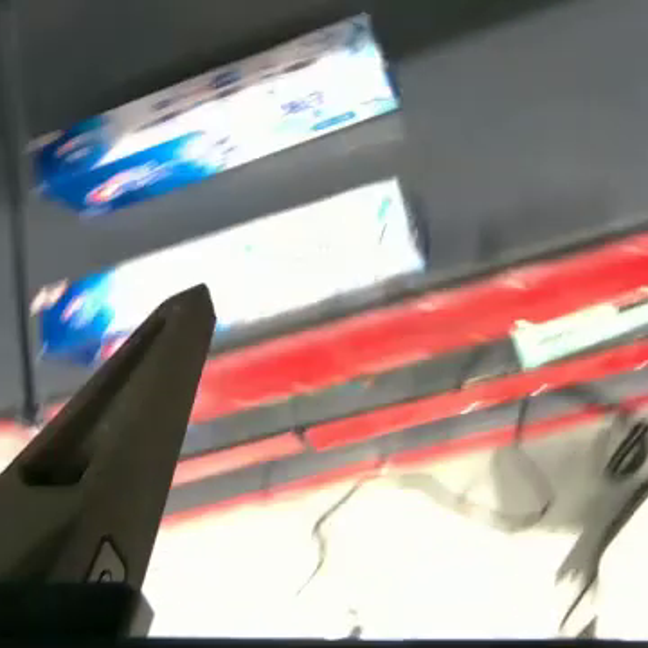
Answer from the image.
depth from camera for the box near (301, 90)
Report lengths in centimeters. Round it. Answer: Approx. 30 centimeters.
